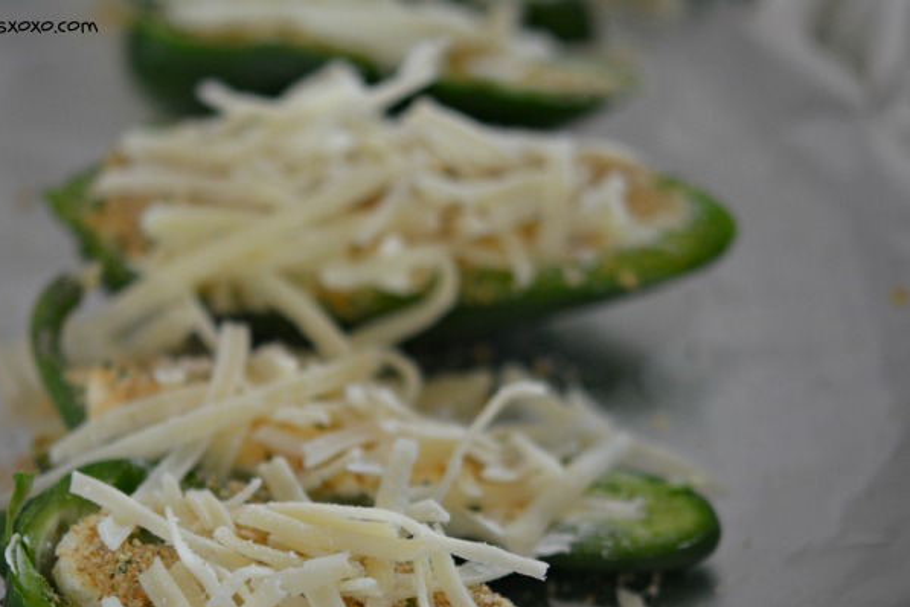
The physical length of the jalapeno pepper half @ (479, 287) comes to roughly 7.4 cm.
The stuffed jalapeno popper @ (378, 214) is roughly 3.3 cm across.
The maximum extent of the stuffed jalapeno popper @ (378, 214) is roughly 7.9 cm.
In the real scene, the jalapeno pepper half @ (479, 287) and the stuffed jalapeno popper @ (378, 214) are separated by 1.5 cm, point to point.
